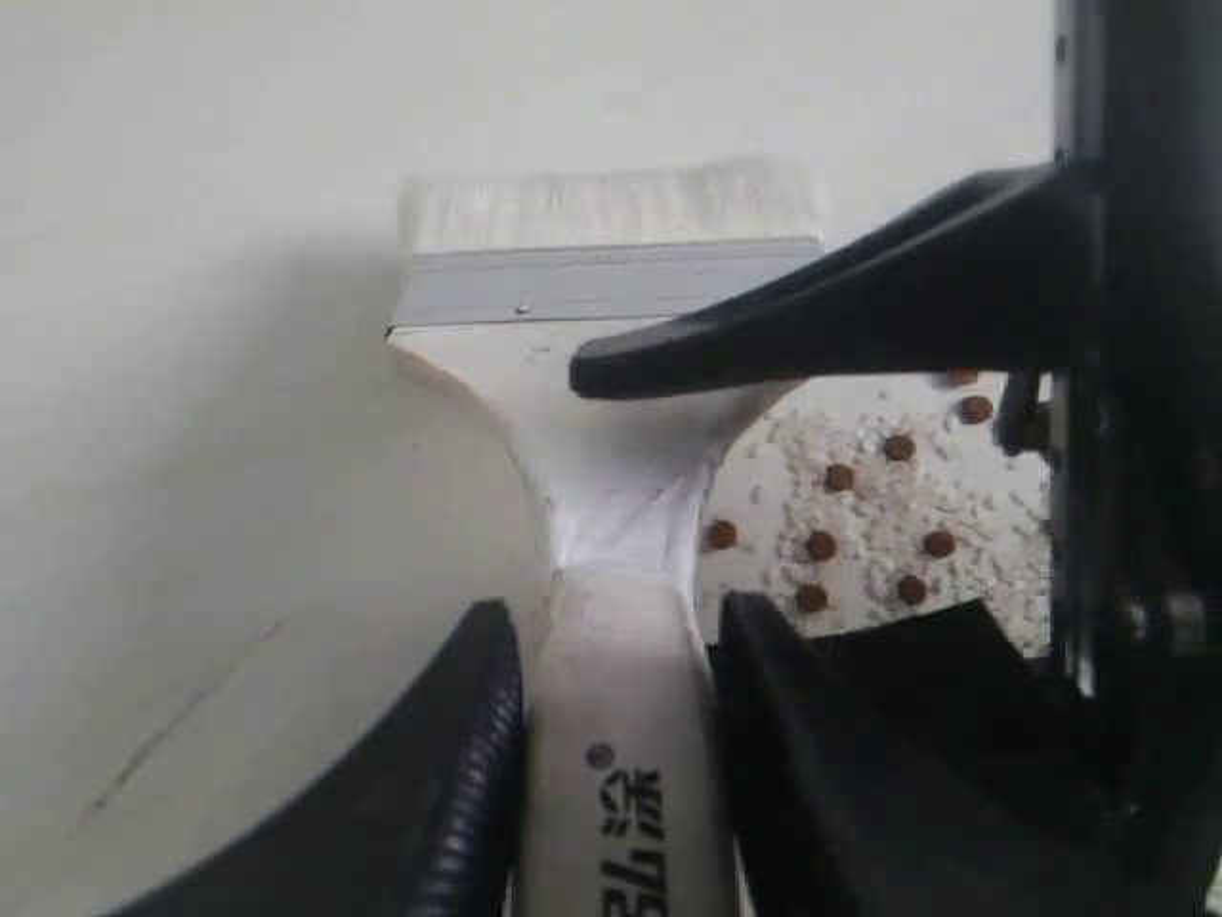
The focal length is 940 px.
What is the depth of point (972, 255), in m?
0.096
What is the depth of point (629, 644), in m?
0.106
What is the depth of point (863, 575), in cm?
25.1
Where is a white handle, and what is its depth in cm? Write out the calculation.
Position in the image: (625, 839)
Edge pixels: (529, 742), (713, 742)
Size in the image = 713 - 529 = 184 px
Physical size ≈ 1.9 cm
Distance from the camera = focal length × physical size / size in the image = 940 × 1.9 / 184 = 9.7 cm
